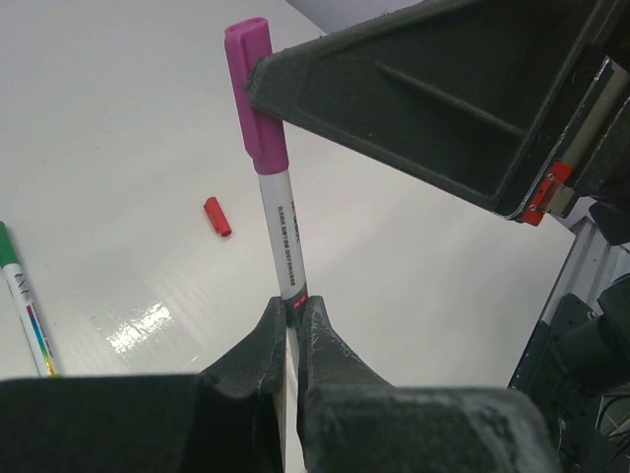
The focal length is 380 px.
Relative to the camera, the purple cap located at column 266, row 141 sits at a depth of 11.2cm.
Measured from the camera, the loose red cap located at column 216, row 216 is 36.2cm away.
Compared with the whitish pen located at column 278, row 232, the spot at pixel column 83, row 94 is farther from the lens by 28.0cm.
